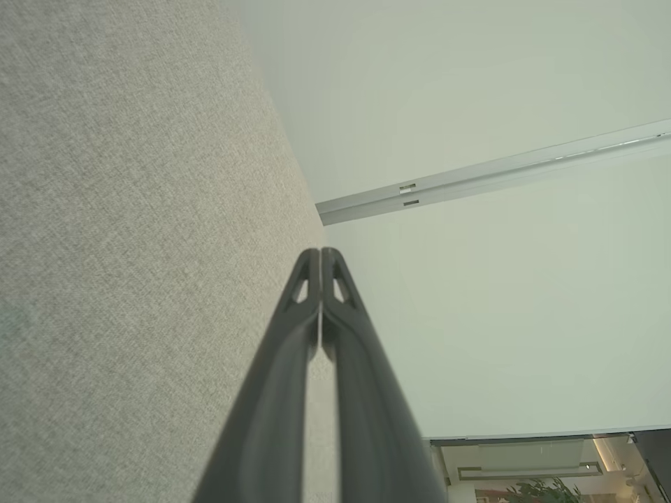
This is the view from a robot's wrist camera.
Verify: the tabletop at pixel 36,244 has smaller depth from the camera than point 491,252.
Yes
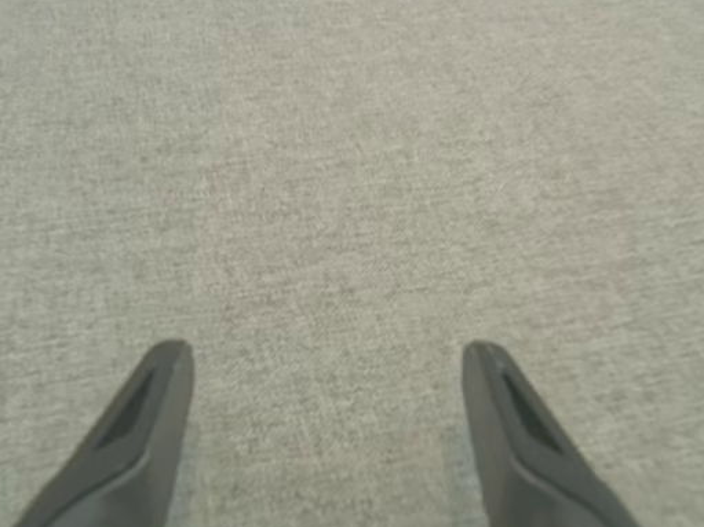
Verify: point 6,460 has smaller depth from the camera than point 177,168.
Yes
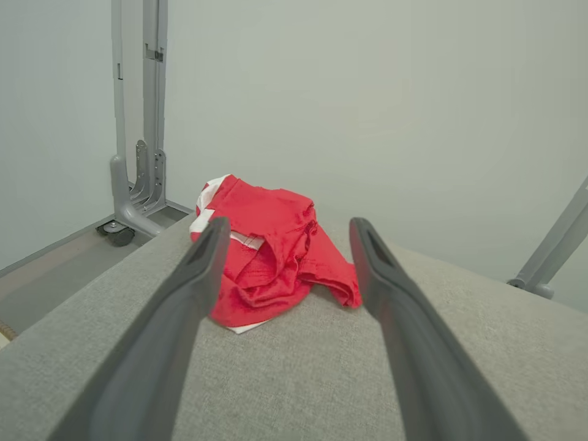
Verify: point 386,84 has smaller depth from the camera than point 309,315.
No
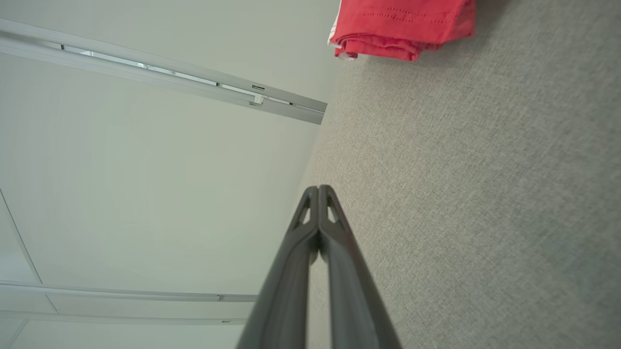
Verify: the garment at pixel 398,24 has smaller depth from the camera than point 188,84.
Yes
